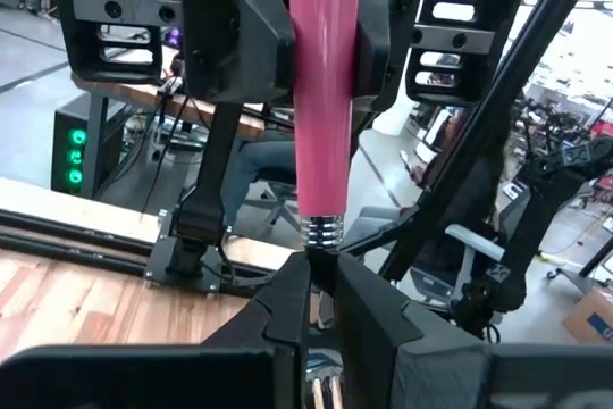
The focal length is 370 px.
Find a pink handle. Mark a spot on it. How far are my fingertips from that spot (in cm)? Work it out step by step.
Where the fingertips would meet: at (327, 272), depth ≈ 11.0 cm
Pink handle: at (325, 17), depth ≈ 8.1 cm
Forward = object depth - fingertip depth = 8.1 - 11.0 = -2.9 cm
Right of the fingertips ≈ -0.3 cm
Down from the fingertips ≈ -6.1 cm
Straight-line distance = sqrt(forward^2 + right^2 + down^2) = sqrt((-2.9)^2 + (-0.3)^2 + (-6.1)^2) = 6.8 cm
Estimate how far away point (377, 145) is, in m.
4.99
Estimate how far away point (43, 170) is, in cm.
217.5
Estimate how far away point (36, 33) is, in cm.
437.5
